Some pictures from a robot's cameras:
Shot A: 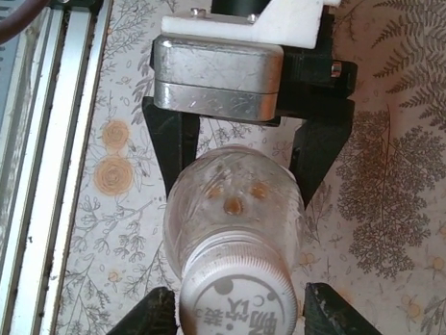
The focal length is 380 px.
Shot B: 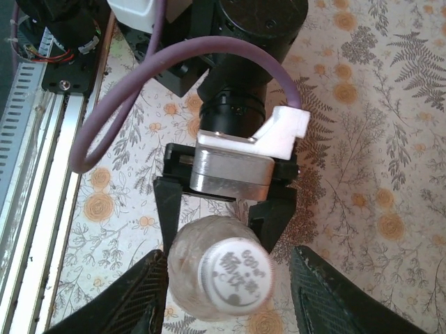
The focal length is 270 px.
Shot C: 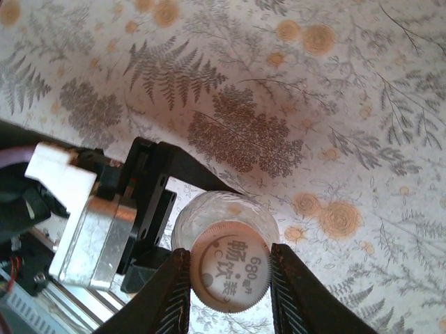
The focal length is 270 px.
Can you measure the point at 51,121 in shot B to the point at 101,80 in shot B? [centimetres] 9.6 centimeters.
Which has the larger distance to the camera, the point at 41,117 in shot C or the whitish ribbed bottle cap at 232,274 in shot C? The point at 41,117 in shot C.
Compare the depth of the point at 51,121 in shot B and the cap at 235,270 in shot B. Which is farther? The point at 51,121 in shot B.
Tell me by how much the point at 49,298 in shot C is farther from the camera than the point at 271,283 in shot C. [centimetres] 31.3 centimeters.
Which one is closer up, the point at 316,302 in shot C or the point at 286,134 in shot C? The point at 316,302 in shot C.
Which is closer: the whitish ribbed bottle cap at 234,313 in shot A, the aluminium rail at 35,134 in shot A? The whitish ribbed bottle cap.
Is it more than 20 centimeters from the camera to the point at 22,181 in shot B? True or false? True.
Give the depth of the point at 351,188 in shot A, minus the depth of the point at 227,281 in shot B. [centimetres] 24.7 centimeters.
